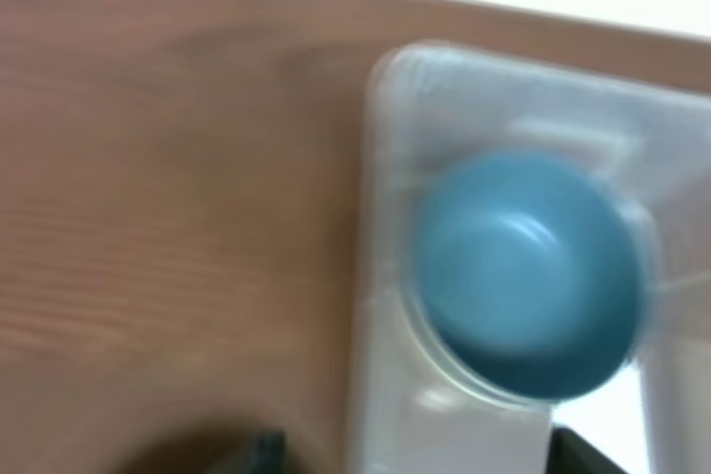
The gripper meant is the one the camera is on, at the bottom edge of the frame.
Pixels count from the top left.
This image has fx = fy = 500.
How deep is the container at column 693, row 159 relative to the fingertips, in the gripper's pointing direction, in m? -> 0.296 metres.
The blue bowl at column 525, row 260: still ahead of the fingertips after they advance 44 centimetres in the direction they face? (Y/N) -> N.
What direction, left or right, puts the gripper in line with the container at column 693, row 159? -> Right.
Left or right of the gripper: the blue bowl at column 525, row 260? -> Right.
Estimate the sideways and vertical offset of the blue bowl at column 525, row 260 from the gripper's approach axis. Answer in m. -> Right by 0.093 metres, down by 0.085 metres.
